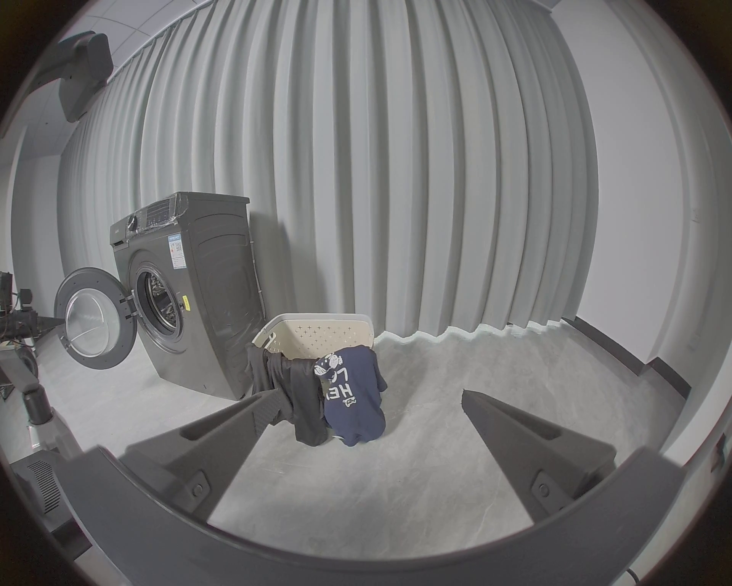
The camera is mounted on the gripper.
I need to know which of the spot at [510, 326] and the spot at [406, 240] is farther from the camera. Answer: spot at [510, 326]
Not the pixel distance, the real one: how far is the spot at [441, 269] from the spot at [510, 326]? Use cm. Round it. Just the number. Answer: 74
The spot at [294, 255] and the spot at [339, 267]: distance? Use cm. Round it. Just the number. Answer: 25
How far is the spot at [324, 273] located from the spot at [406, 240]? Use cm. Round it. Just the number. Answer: 49
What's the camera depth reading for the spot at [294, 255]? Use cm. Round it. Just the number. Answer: 101
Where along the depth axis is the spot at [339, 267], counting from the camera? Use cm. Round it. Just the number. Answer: 103
